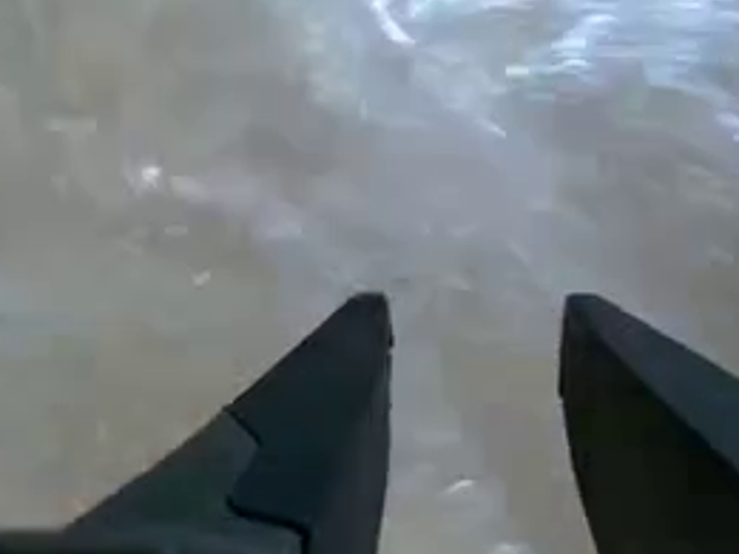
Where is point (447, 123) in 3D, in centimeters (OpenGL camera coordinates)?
(1.5, 2.9, -17.2)

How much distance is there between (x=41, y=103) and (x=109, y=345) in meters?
0.04

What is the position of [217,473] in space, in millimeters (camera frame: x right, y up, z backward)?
(-10, -13, -66)

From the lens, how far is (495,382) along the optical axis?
174 millimetres

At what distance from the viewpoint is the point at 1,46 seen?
156 mm

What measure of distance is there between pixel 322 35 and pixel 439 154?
1.22 inches

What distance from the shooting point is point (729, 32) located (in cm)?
18.4

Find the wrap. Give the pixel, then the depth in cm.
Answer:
(527, 18), 17.5 cm

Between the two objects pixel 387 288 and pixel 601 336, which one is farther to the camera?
pixel 387 288

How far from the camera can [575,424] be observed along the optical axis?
10.0 cm

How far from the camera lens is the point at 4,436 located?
0.16 m

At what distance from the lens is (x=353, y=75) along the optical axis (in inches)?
6.64

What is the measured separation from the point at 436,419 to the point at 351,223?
3.9 centimetres

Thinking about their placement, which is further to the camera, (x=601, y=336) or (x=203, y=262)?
(x=203, y=262)

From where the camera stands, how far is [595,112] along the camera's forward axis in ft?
0.58

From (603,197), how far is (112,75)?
0.310 feet

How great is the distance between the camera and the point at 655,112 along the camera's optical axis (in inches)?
7.10
